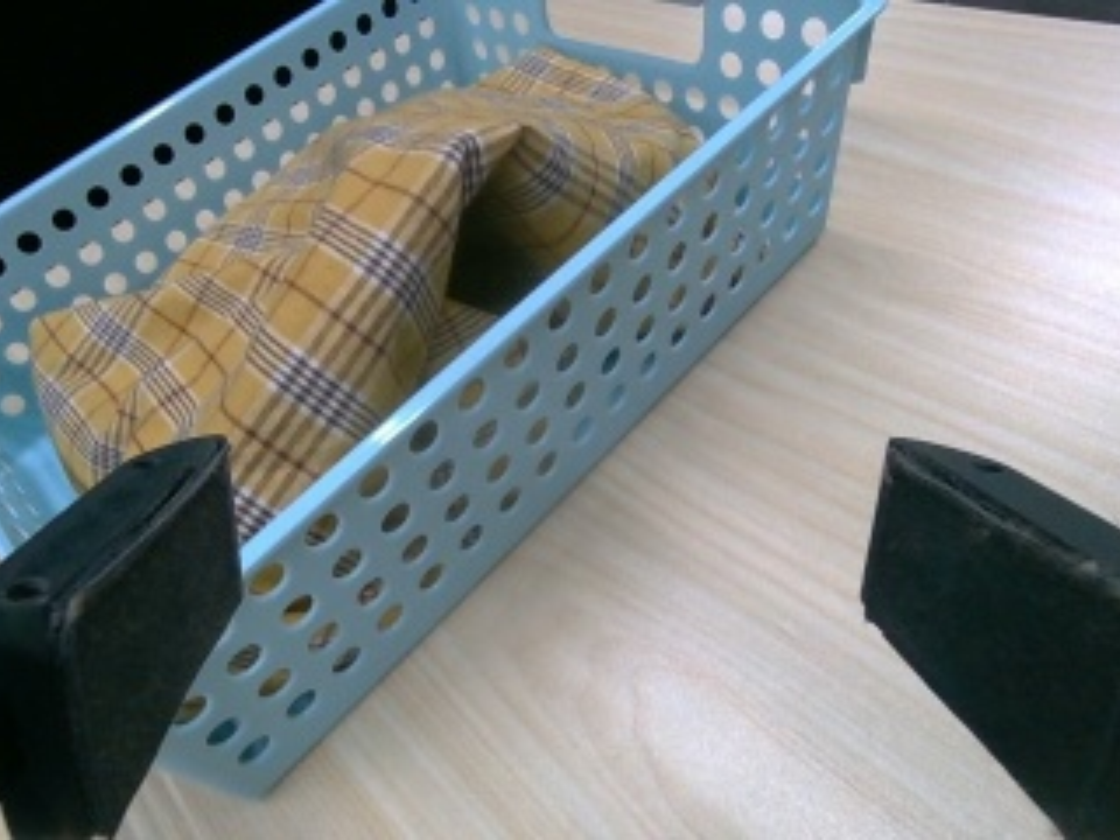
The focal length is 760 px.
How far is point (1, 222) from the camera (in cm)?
27.1
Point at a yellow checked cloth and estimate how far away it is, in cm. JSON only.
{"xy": [295, 323], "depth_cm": 16.7}
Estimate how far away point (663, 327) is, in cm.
22.4
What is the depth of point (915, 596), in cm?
8.5
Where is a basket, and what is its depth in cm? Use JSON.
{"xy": [372, 551], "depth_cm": 17.8}
